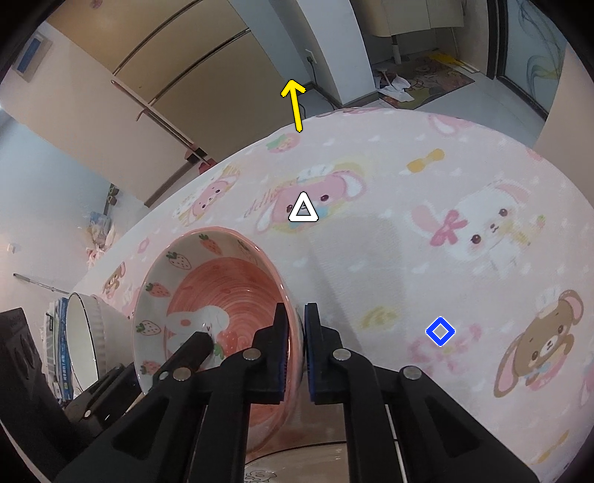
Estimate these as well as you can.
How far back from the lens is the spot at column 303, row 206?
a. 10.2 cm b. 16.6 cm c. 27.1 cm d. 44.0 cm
b.
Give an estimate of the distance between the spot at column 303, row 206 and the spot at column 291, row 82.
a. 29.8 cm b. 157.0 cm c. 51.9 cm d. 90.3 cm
b.
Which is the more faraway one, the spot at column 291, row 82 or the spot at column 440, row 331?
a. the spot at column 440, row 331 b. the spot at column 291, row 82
b.
